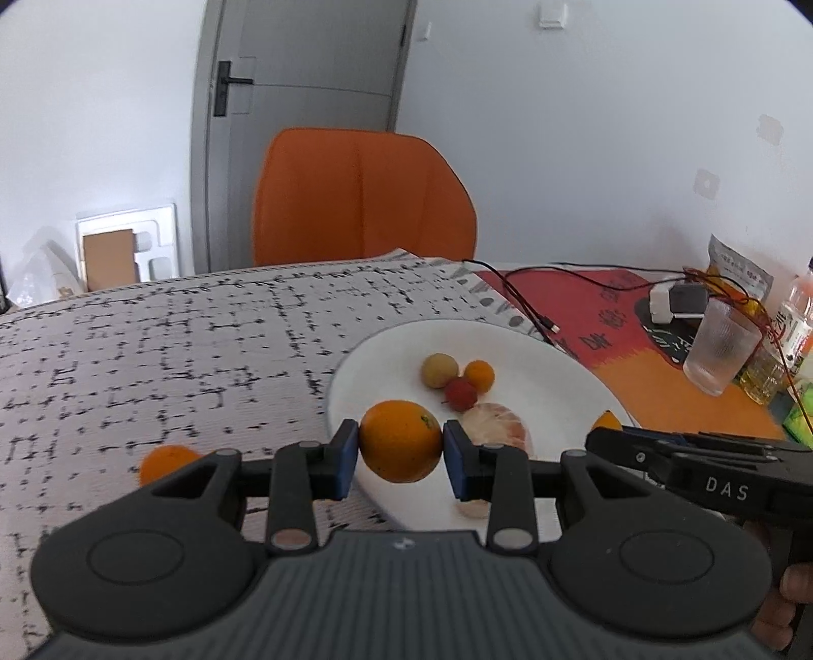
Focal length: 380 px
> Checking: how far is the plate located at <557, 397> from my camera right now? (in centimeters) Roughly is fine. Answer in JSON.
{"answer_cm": 28}
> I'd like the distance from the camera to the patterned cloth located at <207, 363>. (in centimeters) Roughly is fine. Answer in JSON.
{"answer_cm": 27}
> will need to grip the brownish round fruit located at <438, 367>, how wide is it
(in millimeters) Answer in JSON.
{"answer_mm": 28}
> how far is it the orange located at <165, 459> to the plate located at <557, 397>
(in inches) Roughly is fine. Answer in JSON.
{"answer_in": 11}
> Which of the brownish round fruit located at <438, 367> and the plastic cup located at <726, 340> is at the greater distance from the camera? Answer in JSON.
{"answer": "plastic cup"}
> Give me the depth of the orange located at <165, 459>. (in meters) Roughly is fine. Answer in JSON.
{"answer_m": 0.15}
